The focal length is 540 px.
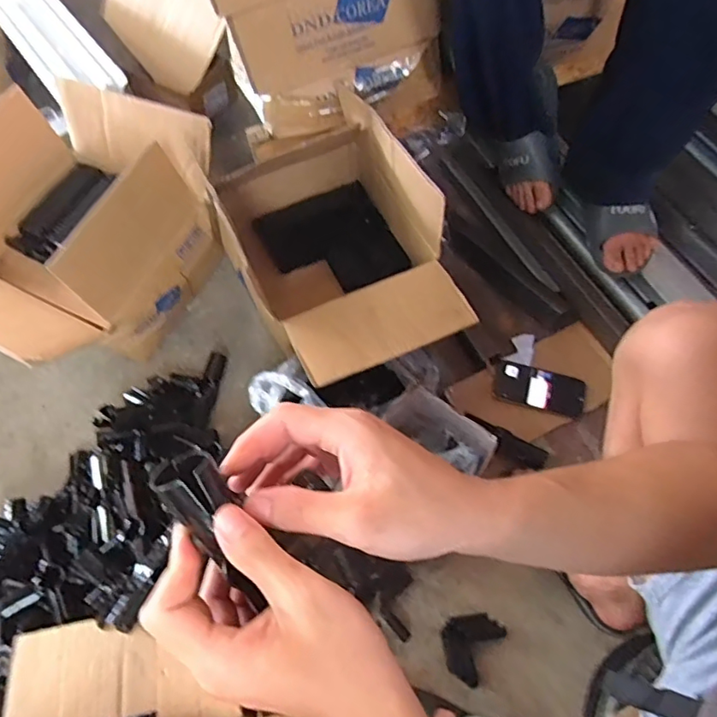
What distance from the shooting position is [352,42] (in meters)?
0.829

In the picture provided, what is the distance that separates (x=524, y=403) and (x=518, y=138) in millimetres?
444

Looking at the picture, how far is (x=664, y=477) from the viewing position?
1.173 ft

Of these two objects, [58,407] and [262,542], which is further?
[58,407]

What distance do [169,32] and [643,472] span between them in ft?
4.071

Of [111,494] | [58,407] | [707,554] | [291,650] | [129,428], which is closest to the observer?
[291,650]

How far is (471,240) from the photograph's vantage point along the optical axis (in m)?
0.985

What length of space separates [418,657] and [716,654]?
0.373m

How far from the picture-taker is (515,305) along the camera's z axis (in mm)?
969

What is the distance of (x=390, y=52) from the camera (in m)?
0.856

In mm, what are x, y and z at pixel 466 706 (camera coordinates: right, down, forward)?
(141, 453, 702)

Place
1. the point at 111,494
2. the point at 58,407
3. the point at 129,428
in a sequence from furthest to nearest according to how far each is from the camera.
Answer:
the point at 58,407, the point at 129,428, the point at 111,494

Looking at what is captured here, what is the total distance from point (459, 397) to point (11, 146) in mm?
881

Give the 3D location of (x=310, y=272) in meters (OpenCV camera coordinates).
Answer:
(-0.090, -0.160, 1.003)

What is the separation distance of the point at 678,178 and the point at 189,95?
100.0 centimetres

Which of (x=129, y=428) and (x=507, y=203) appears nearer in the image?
(x=129, y=428)

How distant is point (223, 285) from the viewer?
102.4cm

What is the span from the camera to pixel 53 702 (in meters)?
0.597

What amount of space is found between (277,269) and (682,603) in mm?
798

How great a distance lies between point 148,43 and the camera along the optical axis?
1.174 meters

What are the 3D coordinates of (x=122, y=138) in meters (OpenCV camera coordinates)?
(-0.395, -0.369, 0.903)

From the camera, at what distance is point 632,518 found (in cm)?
33.8

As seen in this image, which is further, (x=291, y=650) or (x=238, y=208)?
(x=238, y=208)
